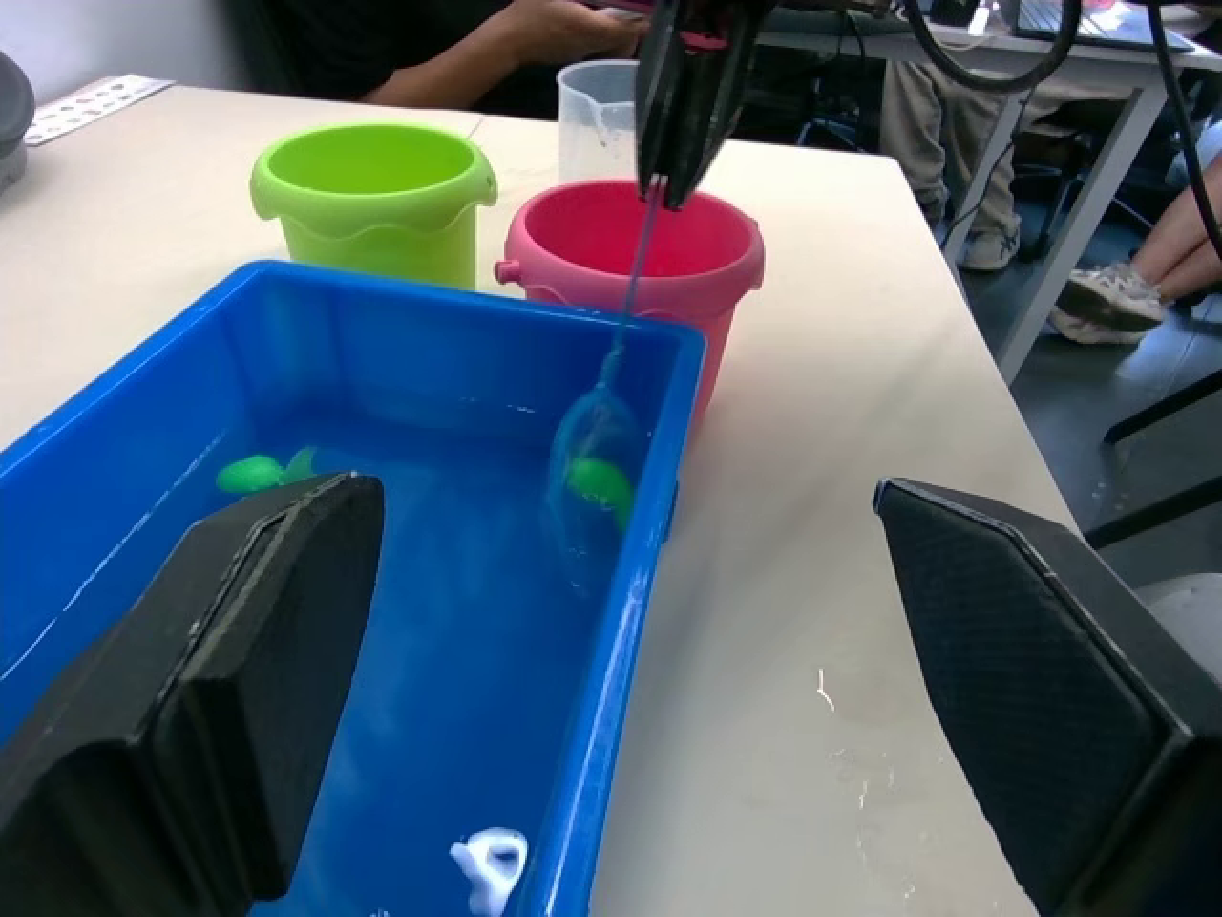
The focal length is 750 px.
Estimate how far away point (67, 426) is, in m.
0.230
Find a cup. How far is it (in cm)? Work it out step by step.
Location: (375, 199)
Edge pixels: (253, 176), (473, 212)
Apparent size = sqrt((473 - 253)**2 + (212 - 176)**2) = 223 px
True size ~ 10.3 cm
Depth = focal length * true size / apparent size = 750 * 10.3 / 223 = 34.6 cm
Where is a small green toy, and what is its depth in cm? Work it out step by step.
Location: (252, 476)
Edge pixels: (216, 483), (312, 459)
Apparent size = sqrt((312 - 216)**2 + (483 - 459)**2) = 99 px
True size ~ 3.8 cm
Depth = focal length * true size / apparent size = 750 * 3.8 / 99 = 28.8 cm
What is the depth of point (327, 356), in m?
0.323
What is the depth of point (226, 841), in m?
0.061
